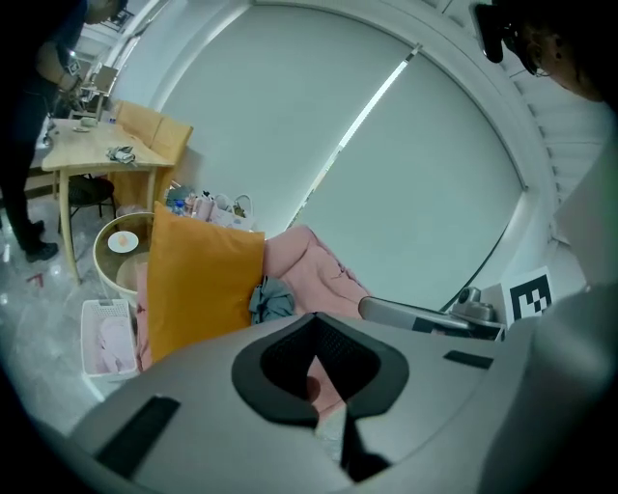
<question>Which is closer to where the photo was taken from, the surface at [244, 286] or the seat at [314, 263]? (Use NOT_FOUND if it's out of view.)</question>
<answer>The surface at [244, 286]</answer>
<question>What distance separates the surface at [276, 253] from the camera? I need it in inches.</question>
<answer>23.4 inches</answer>
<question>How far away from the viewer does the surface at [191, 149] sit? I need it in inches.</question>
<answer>32.5 inches</answer>
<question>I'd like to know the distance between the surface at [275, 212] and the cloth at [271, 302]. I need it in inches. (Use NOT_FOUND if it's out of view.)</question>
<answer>27.1 inches</answer>
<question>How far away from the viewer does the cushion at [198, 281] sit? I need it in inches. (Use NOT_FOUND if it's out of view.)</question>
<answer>12.3 inches</answer>
